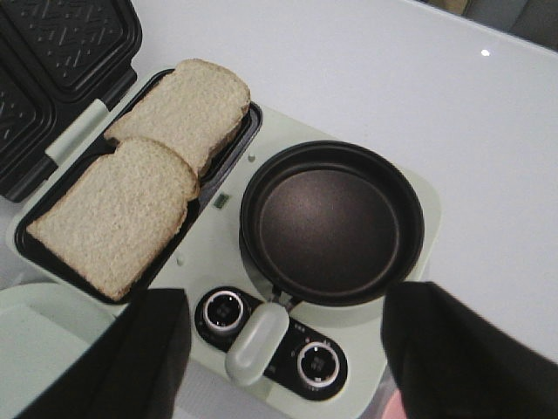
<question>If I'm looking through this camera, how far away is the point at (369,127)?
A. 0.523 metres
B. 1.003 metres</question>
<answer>A</answer>
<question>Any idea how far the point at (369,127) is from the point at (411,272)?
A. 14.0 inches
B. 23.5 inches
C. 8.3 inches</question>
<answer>C</answer>
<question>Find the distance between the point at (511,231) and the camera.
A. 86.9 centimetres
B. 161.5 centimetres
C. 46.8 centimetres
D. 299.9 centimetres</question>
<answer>C</answer>
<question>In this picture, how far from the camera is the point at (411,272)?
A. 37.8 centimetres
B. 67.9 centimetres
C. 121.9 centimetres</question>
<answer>A</answer>
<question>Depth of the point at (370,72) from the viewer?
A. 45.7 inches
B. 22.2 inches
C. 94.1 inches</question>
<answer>B</answer>
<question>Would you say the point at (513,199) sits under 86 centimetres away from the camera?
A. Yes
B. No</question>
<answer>A</answer>
